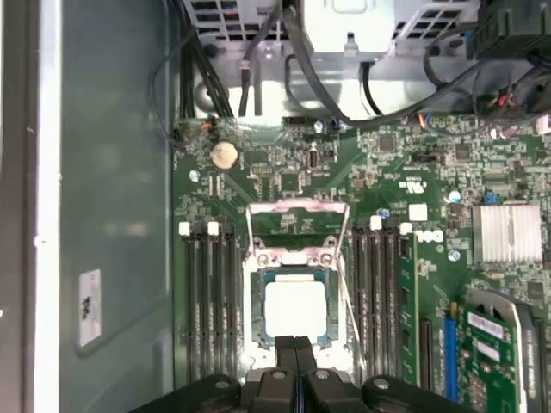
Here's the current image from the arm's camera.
### I want to know how far the surface at [395, 202] is from the surface at [453, 106].
9.5 cm

### Work out how far the surface at [201, 350] is from the camera's viewpoint.
25.1 cm

### how far away is the cpu at [294, 311] from the camera in this shot
24.6 cm

### I'm wondering how far the surface at [312, 341] is from the cpu at [294, 311].
2.5 cm

### What is the direct line distance between the socket at [256, 297] and the surface at [366, 256]?
8.7 cm

